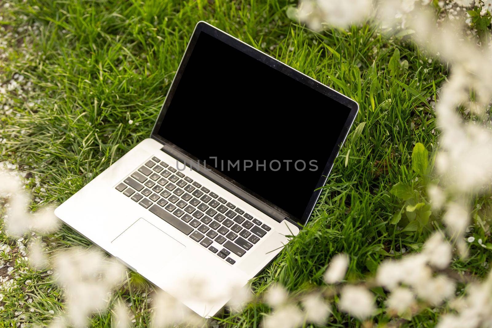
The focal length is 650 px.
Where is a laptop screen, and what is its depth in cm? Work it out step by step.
Location: (253, 124)
Edges: (182, 75), (322, 171)
Size in the image = √((322 − 182)² + (171 − 75)²) = 170 px
Actual size ≈ 33.3 cm
Depth = focal length × actual size ÷ size in the image = 650 × 33.3 ÷ 170 = 127.3 cm
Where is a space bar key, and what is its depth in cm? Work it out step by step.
Location: (171, 219)
Edges: (151, 207), (191, 232)
Size in the image = √((191 − 151)² + (232 − 207)²) = 47 px
Actual size ≈ 9.3 cm
Depth = focal length × actual size ÷ size in the image = 650 × 9.3 ÷ 47 = 128.6 cm
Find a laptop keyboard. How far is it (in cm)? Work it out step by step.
Location: (194, 209)
Edges: (132, 174), (254, 243)
Size in the image = √((254 − 132)² + (243 − 174)²) = 140 px
Actual size ≈ 28.1 cm
Depth = focal length × actual size ÷ size in the image = 650 × 28.1 ÷ 140 = 130.5 cm
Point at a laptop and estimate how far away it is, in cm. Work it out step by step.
Location: (217, 171)
Edges: (131, 267), (303, 76)
Size in the image = √((303 − 131)² + (267 − 76)²) = 257 px
Actual size ≈ 50.6 cm
Depth = focal length × actual size ÷ size in the image = 650 × 50.6 ÷ 257 = 128.0 cm
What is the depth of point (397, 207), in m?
1.269
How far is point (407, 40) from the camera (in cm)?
150.7
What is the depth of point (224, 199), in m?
1.310
